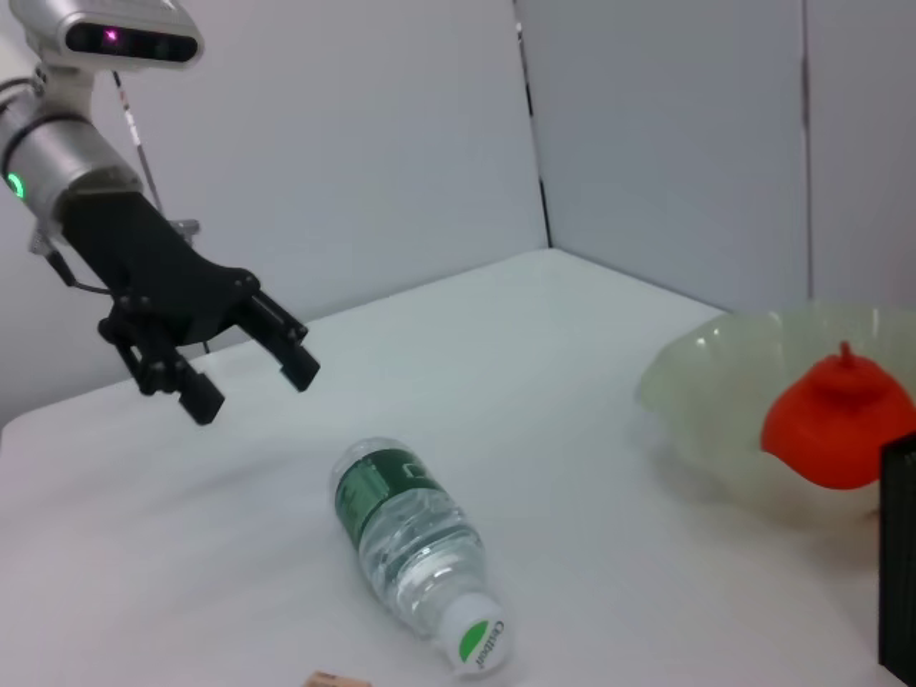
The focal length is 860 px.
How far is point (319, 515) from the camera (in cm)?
57.1
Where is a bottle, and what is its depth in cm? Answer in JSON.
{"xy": [418, 544], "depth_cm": 43.6}
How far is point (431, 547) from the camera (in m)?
0.432
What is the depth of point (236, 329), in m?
0.903
